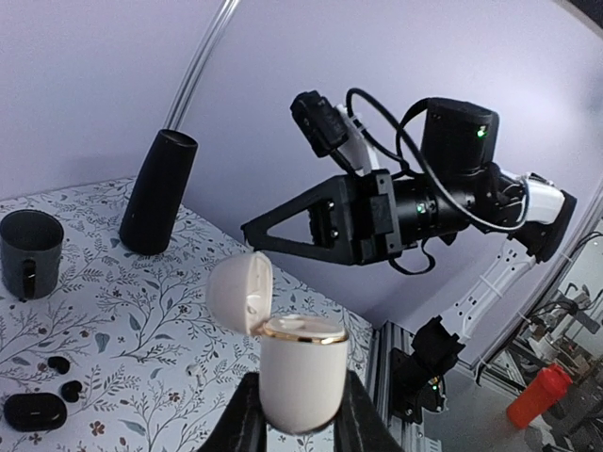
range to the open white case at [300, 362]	6.8 centimetres
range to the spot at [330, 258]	23.1 centimetres
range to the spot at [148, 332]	38.8 centimetres
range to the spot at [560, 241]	40.9 centimetres
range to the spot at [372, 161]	24.5 centimetres
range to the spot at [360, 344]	61.5 centimetres
